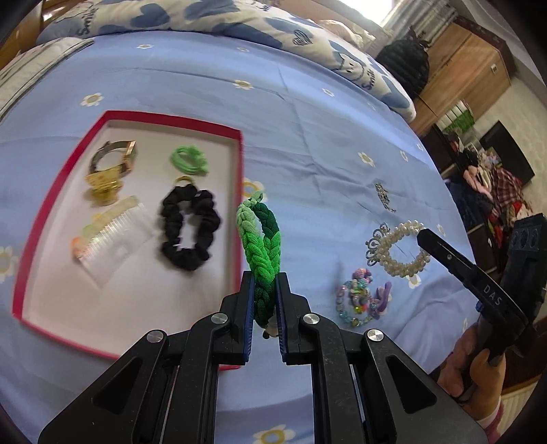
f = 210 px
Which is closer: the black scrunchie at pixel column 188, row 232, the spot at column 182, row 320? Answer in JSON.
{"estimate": "spot at column 182, row 320"}
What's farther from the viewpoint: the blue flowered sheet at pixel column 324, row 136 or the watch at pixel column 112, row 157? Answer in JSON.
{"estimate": "blue flowered sheet"}
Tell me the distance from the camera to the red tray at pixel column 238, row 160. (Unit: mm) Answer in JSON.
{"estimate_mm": 262}
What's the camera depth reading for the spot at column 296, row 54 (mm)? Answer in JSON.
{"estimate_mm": 638}
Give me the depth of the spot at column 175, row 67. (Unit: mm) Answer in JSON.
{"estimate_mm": 349}
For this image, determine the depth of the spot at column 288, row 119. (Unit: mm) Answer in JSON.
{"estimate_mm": 385}
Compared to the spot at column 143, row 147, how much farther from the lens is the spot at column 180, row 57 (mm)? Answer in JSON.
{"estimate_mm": 145}
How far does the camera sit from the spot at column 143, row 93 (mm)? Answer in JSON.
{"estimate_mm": 280}
